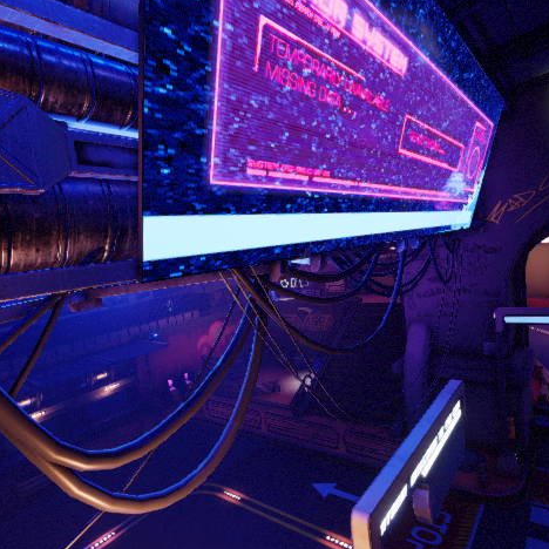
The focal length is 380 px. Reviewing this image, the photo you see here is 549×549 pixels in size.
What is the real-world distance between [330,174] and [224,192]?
2210mm

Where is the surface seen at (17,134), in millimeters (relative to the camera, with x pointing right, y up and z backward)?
(-1974, 1062, -2875)

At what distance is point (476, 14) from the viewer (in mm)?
9182

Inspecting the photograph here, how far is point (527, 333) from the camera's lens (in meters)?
21.0

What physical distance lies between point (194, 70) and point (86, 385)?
2670 centimetres

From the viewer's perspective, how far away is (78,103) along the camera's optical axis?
12.4ft

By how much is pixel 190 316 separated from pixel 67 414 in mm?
11886

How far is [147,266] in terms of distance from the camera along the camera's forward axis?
3.53m

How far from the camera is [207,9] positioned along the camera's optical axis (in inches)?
135

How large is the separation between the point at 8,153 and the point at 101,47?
146 centimetres

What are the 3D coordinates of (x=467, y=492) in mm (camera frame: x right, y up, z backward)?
(7954, -9039, -15263)

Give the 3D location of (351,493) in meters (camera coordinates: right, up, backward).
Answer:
(3.39, -9.75, -16.20)

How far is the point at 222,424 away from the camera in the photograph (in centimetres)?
2428

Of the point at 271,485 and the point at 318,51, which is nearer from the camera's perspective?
the point at 318,51

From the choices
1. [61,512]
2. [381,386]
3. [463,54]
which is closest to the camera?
[463,54]

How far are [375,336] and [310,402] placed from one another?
59.8ft

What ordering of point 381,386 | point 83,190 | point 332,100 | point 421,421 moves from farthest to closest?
point 381,386, point 421,421, point 332,100, point 83,190

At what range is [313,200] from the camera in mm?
5551

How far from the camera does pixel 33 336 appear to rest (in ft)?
77.6

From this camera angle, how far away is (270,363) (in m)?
36.6

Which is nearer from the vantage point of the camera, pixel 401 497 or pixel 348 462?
pixel 401 497

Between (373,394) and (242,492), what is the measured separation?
1031cm
